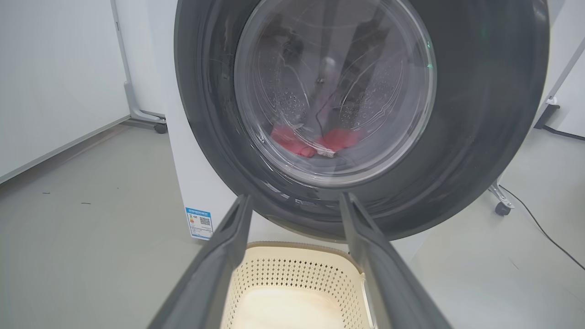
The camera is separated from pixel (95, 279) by 438 mm.
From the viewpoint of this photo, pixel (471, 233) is 804 mm away.
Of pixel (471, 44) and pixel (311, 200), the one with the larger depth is pixel (311, 200).
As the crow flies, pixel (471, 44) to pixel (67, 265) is 762 mm.
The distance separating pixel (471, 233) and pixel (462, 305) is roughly 318 mm.
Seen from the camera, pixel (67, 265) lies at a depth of 443 mm.
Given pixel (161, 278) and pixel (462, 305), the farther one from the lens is pixel (462, 305).
